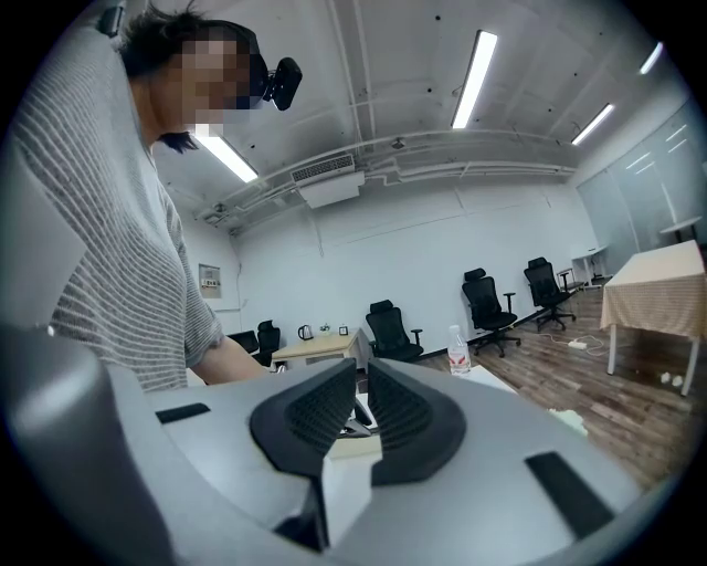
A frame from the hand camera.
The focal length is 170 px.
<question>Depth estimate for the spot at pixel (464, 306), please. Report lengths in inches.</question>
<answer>96.9 in.</answer>
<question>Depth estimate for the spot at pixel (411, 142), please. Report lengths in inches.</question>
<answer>85.8 in.</answer>
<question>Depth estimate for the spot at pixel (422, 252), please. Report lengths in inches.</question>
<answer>104.0 in.</answer>
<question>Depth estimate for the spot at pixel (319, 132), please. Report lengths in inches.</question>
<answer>74.7 in.</answer>
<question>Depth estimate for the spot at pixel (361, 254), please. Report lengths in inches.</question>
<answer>108.9 in.</answer>
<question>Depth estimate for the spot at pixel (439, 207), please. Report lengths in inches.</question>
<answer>105.8 in.</answer>
